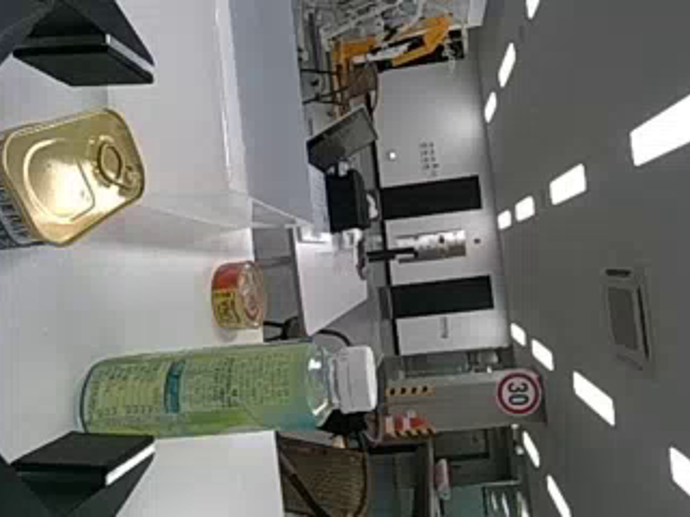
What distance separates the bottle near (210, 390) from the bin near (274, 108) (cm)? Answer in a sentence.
Taking depth into account, the bottle near (210, 390) and the bin near (274, 108) are 42.8 cm apart.
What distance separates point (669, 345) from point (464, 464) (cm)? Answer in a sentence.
Taking depth into account, point (669, 345) and point (464, 464) are 377.3 cm apart.
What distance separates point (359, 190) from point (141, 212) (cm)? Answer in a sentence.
Taking depth into account, point (359, 190) and point (141, 212) are 124.1 cm apart.
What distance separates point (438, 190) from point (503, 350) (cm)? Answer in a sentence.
Taking depth into account, point (438, 190) and point (503, 350) are 228.1 cm apart.
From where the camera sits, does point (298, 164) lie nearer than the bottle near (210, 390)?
no
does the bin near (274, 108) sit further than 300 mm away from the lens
yes
